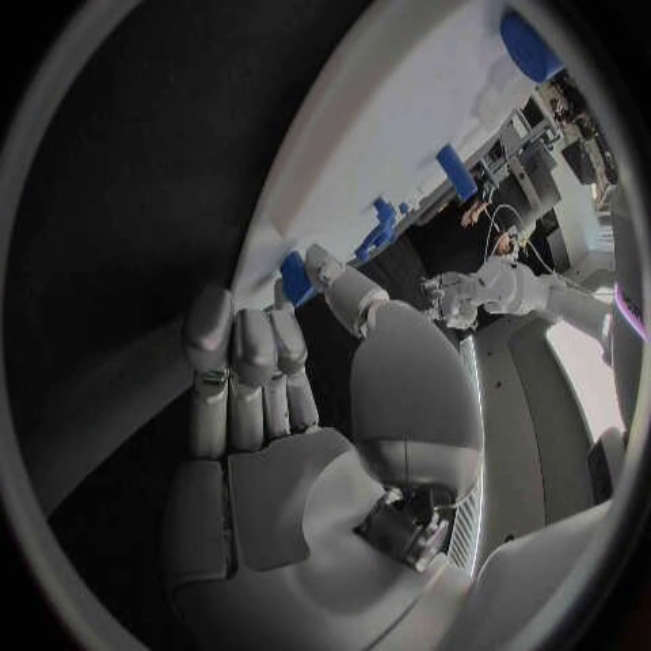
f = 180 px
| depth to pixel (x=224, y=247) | 7.5 cm |
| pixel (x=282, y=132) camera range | 4.5 cm |
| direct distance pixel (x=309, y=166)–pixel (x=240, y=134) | 2.3 cm |
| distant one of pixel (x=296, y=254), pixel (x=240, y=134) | pixel (x=296, y=254) |
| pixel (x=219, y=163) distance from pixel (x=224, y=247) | 3.8 cm |
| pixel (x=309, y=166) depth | 5.0 cm |
